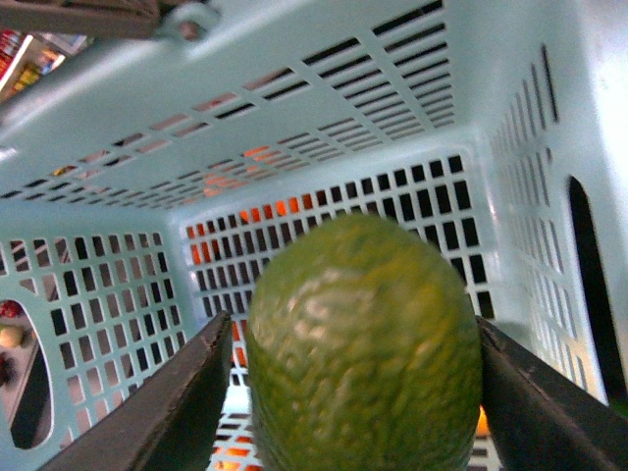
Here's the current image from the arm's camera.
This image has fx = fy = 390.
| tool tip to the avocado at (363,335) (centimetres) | 2.9 |
